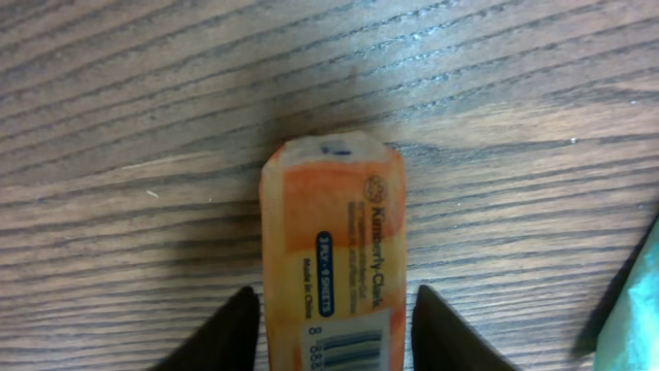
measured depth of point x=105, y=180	11 centimetres.
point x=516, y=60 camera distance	10 centimetres.
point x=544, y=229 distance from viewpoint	11 centimetres.
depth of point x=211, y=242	11 centimetres.
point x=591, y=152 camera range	10 centimetres.
